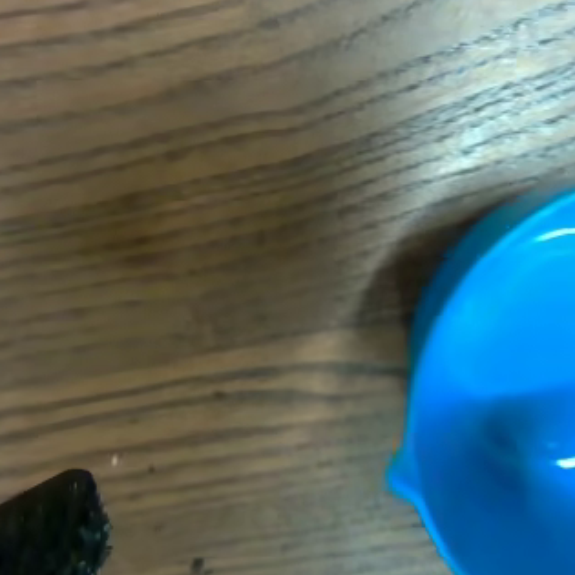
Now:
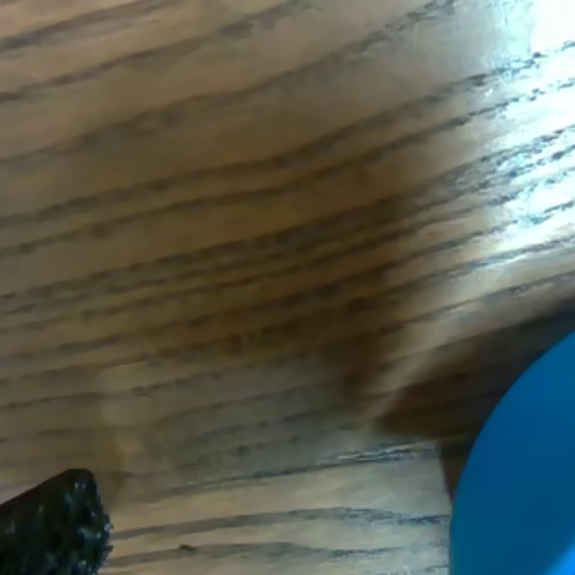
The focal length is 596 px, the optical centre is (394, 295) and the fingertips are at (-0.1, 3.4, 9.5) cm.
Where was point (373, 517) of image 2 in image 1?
[356, 369]
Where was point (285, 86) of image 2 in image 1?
[302, 60]
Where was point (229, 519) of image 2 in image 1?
[251, 370]
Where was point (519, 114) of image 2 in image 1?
[451, 82]
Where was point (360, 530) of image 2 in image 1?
[346, 379]
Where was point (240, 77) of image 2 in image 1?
[271, 54]
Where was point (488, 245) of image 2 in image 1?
[433, 169]
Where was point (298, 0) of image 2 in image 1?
[310, 6]
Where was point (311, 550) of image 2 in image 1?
[310, 395]
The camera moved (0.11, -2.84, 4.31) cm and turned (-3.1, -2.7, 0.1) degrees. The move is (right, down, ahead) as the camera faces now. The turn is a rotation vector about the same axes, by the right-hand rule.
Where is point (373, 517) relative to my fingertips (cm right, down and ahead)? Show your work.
Same point in image 1: (356, 369)
Lens distortion: small
With the camera's turn undone = (356, 369) rotated by (3.1, 2.7, -0.1) degrees = (384, 336)
Disparity in y = 336 - 517 = -181 px
Pixels from centre = 336 - 295 = 41 px
Depth = (focal length * move down - pixels from centre * move ahead) / disparity = (596 * (-2.84) - 41 * 4.31) / (-181) = (-1692.64 - 176.71) / (-181) = -1869.35 / (-181) = 10.3 cm
Right of the camera = (x - centre x) * depth / focal length = (373 - 394) * 10.3 / 596 = -0.4 cm
Down from the camera = (y - centre y) * depth / focal length = (517 - 295) * 10.3 / 596 = 3.8 cm
Offset = (right, down, depth) - fingertips = (-0.4, 3.8, 10.3) - (-0.1, 3.4, 9.5) = (-0.3, 0.4, 0.8) cm
Would closing now pinch that exact spot? yes
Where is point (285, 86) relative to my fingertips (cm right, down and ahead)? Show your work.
Same point in image 1: (302, 60)
Lens distortion: small
With the camera's turn undone = (302, 60) rotated by (3.1, 2.7, -0.1) degrees = (328, 24)
Disparity in y = 24 - 86 = -62 px
Pixels from centre = 24 - 295 = -271 px
Depth = (focal length * move down - pixels from centre * move ahead) / disparity = (596 * (-2.84) - (-271) * 4.31) / (-62) = (-1692.64 - (-1168.01)) / (-62) = -524.63 / (-62) = 8.5 cm
Right of the camera = (x - centre x) * depth / focal length = (285 - 394) * 8.5 / 596 = -1.6 cm
Down from the camera = (y - centre y) * depth / focal length = (86 - 295) * 8.5 / 596 = -3.0 cm
Offset = (right, down, depth) - fingertips = (-1.6, -3.0, 8.5) - (-0.1, 3.4, 9.5) = (-1.5, -6.4, -1.0) cm
Would closing now pinch that exact spot? no
